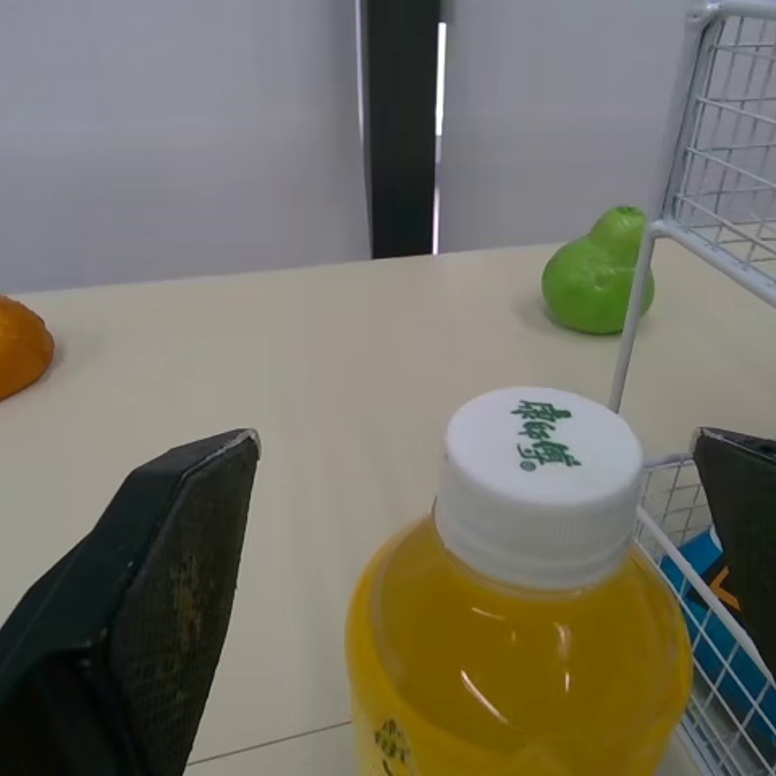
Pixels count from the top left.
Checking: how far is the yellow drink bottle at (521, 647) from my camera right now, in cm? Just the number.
9.3

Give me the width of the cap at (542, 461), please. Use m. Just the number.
0.026

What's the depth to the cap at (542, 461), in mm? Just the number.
86

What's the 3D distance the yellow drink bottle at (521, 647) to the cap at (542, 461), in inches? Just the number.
1.2

